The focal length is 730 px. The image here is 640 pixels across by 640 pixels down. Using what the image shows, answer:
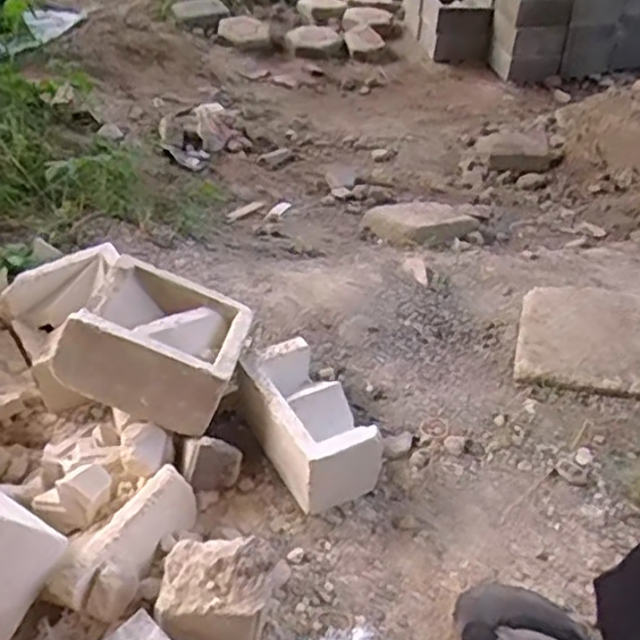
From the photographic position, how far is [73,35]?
250.6 centimetres

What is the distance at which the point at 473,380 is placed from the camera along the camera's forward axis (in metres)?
1.022

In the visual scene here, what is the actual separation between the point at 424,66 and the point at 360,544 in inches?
80.12

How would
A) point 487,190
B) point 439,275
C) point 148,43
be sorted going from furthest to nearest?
point 148,43 > point 487,190 > point 439,275

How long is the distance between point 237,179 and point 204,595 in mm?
1453

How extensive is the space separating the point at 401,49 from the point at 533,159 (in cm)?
93.2

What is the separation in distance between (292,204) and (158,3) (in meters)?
1.313

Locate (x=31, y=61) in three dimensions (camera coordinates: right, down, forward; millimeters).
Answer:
(-959, -858, 2418)

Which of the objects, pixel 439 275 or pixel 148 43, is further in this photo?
pixel 148 43

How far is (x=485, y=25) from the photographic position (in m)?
2.394

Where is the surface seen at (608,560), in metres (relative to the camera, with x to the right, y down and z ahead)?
(0.322, 0.267, 0.810)

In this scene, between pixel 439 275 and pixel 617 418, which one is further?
pixel 439 275

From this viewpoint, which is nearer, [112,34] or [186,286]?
[186,286]

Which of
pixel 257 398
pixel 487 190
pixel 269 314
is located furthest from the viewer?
pixel 487 190

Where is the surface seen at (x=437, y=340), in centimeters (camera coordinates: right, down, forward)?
(18.1, 3.2, 111.6)

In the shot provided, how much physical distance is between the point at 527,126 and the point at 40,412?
1.712m

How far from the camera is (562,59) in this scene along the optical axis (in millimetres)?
2516

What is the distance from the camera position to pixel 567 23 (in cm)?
236.4

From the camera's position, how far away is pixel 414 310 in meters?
1.184

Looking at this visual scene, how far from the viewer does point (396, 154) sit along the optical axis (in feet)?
6.976

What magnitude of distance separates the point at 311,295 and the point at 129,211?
442mm

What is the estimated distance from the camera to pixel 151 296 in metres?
0.990

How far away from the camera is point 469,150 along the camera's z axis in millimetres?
2056
